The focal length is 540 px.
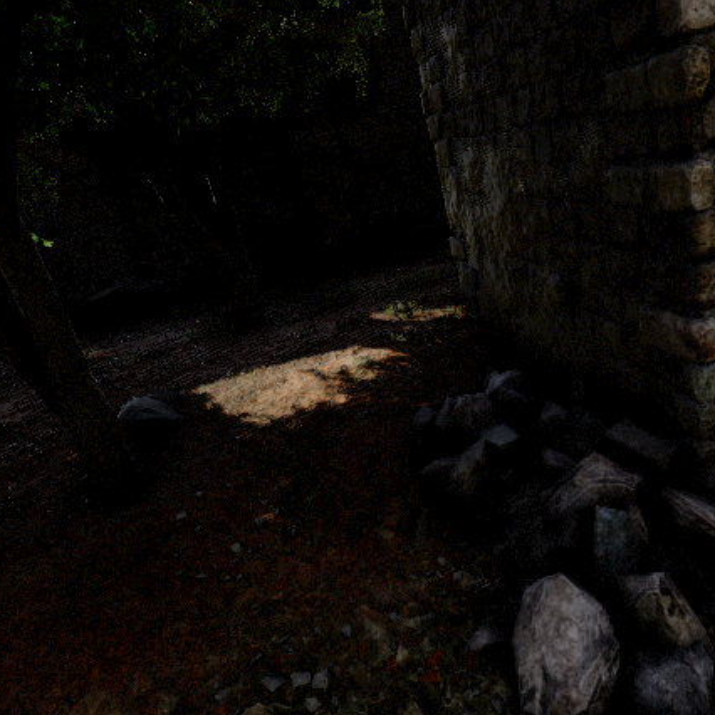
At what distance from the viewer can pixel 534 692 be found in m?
3.83

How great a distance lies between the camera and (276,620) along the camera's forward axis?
15.7 ft

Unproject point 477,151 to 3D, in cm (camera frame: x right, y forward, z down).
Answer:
(173, 740, -295)

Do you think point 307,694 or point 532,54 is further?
point 532,54

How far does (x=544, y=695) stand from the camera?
12.5 ft

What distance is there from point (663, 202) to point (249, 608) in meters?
4.90

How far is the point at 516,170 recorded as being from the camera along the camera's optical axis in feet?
21.2

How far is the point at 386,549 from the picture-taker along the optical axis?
205 inches

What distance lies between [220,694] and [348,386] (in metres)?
4.44

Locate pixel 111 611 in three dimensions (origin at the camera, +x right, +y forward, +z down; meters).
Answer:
(-2.14, 5.10, 2.23)

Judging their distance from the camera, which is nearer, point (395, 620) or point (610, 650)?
point (610, 650)

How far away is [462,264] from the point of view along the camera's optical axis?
31.1 feet

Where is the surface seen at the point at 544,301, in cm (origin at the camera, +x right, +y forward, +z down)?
(246, 678, -74)

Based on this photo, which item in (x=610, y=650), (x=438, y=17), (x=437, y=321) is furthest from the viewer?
(x=437, y=321)

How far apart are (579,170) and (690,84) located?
165cm

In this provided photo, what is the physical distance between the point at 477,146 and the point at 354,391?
3944 millimetres

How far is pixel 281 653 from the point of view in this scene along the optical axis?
4.50 meters

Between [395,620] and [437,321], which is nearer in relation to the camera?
[395,620]

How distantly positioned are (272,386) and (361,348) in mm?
1769

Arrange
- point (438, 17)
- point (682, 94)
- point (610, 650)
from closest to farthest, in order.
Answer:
1. point (682, 94)
2. point (610, 650)
3. point (438, 17)

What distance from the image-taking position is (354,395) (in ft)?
25.8

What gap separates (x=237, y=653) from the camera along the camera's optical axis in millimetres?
4592

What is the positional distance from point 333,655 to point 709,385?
3.85m
